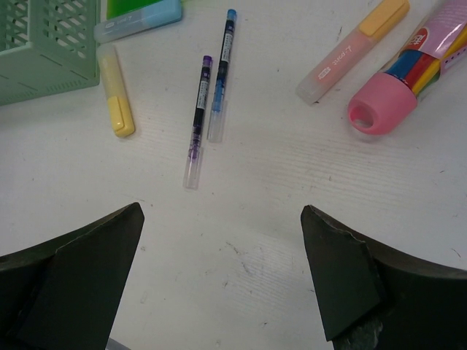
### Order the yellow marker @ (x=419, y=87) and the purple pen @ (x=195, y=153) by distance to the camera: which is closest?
I'd say the yellow marker.

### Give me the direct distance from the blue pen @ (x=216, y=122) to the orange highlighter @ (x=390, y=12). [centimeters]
Roughly 18.1 centimeters.

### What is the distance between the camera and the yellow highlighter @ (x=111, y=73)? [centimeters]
Roughly 33.3 centimeters.

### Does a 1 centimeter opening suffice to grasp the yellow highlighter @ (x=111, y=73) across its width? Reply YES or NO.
NO.

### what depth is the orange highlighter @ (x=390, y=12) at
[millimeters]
About 243 millimeters.

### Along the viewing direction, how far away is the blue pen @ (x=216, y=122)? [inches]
About 11.5 inches from the camera.

